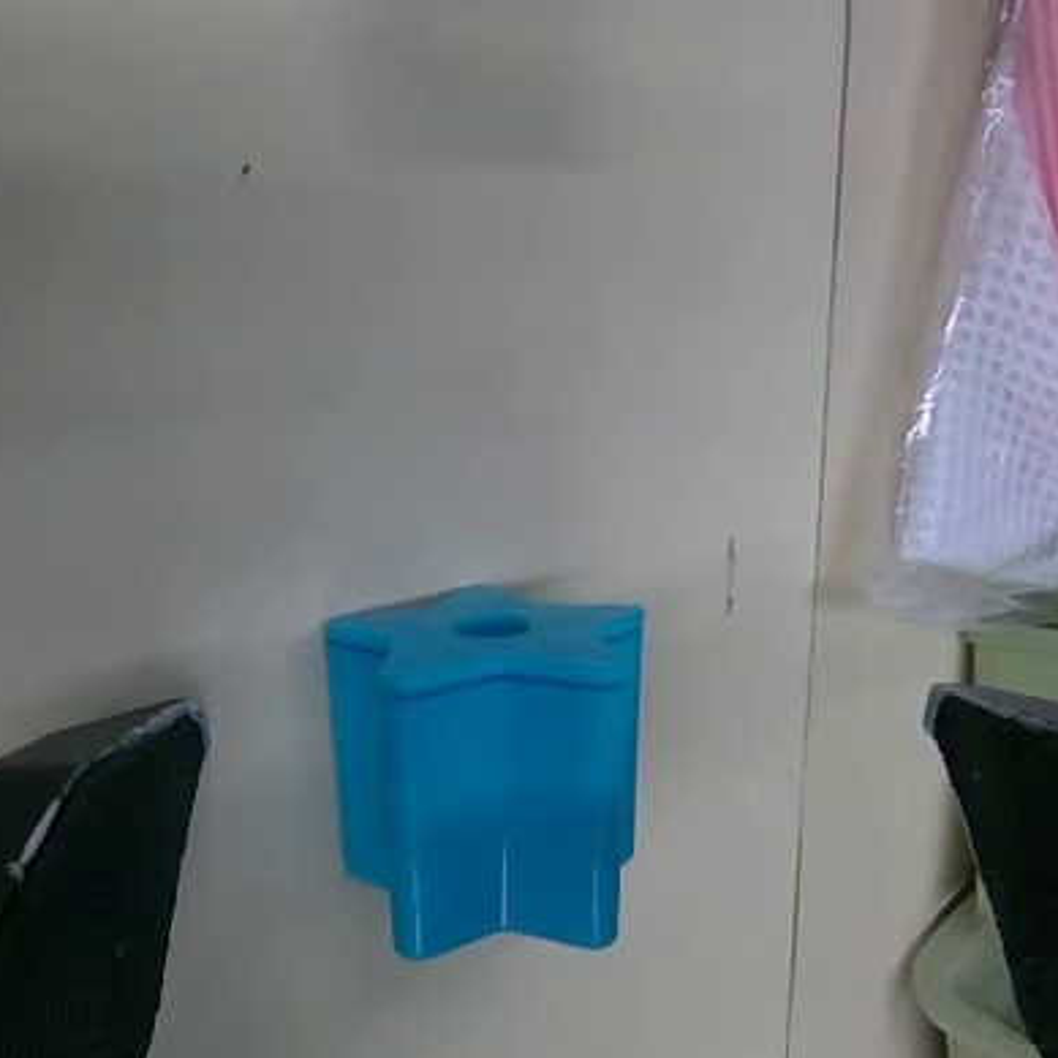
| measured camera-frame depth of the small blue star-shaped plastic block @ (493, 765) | 10.5 cm. |
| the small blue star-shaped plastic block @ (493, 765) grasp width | 3.2 cm. |
